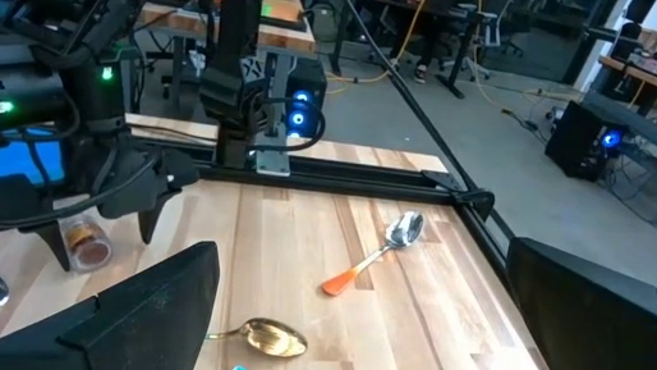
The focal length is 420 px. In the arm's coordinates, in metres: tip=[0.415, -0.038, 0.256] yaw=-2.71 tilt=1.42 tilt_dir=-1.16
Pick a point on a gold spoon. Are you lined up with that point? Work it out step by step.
Gold spoon: pixel (272, 336)
Where the gripper would land if lowered vertically: below the image
Gap right in the image ~ -0.028 m
Gap up in the image ~ 0.191 m
Image right, in the arm's axes = (cos(yaw), sin(yaw)) = (cos(-2.71), sin(-2.71)) = (-0.908, -0.418)
Image up, in the arm's axes = (-sin(yaw), cos(yaw)) = (0.418, -0.908)
Move = gap right * image right + gap up * image up = -0.028 * (-0.908, -0.418) + 0.191 * (0.418, -0.908) = (0.105, -0.162) m
Goal = tip + move = (0.415, -0.038) + (0.105, -0.162) = (0.520, -0.200) m
Length of the move = sqrt(0.105**2 + (-0.162)**2) = 0.193 m
Lined up (within 0.02 m)? 0.193 >= 0.02, so no
